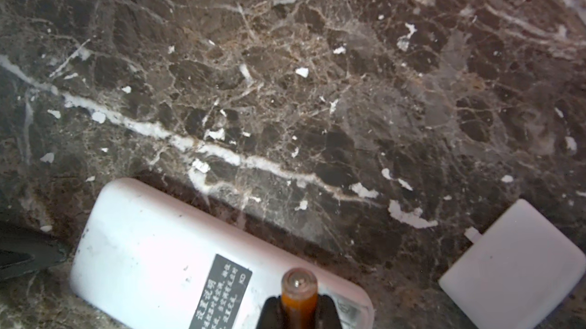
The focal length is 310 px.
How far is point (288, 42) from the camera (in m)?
0.15
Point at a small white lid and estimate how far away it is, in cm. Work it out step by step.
Pixel: (522, 267)
Endpoints: (466, 315), (557, 229)
Size in pixels = sqrt((557 - 466)^2 + (315 - 229)^2) = 125 px
Real size ≈ 4.8 cm
Depth = focal length * real size / size in pixels = 310 * 4.8 / 125 = 11.9 cm
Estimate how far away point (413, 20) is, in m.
0.14
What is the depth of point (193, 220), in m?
0.14
